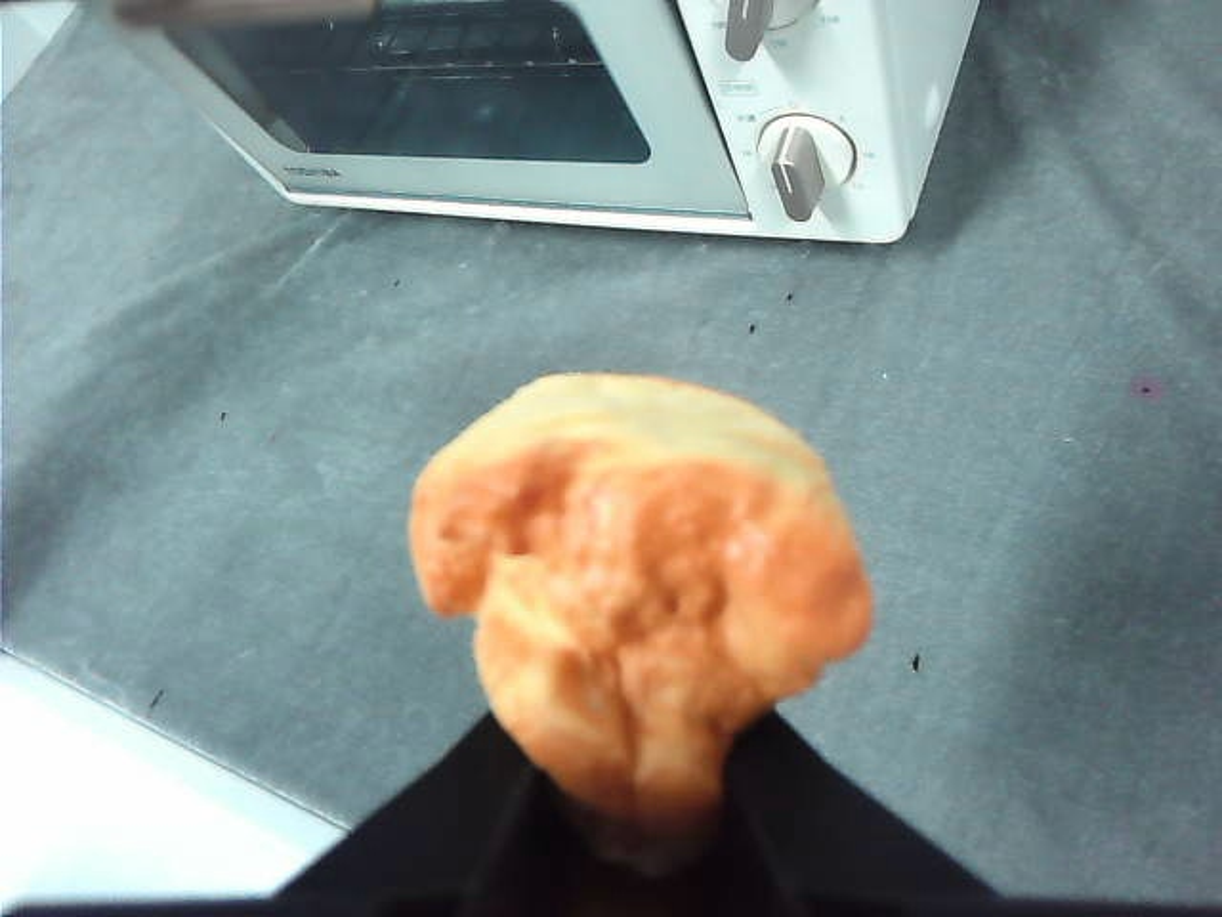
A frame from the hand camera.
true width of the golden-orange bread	4.5 cm
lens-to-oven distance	29.4 cm
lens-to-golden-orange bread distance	8.1 cm
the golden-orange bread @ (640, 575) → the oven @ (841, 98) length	26.1 cm
